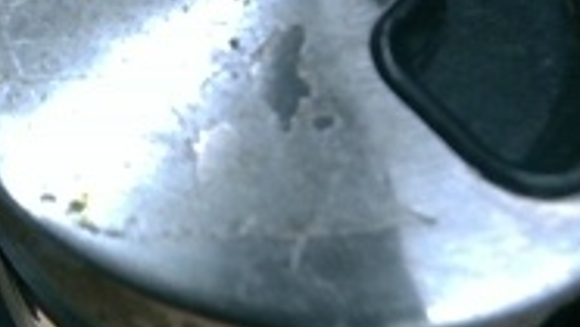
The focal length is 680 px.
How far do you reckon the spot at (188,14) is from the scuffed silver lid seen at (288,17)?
Roughly 10 millimetres in a straight line.
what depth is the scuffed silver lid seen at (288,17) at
That's 67 millimetres.
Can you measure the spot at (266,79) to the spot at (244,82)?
Roughly 2 millimetres in a straight line.
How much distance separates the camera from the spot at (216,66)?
I'd estimate 64 millimetres.
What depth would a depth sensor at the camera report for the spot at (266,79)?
About 64 millimetres.
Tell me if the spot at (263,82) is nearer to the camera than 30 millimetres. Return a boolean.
False
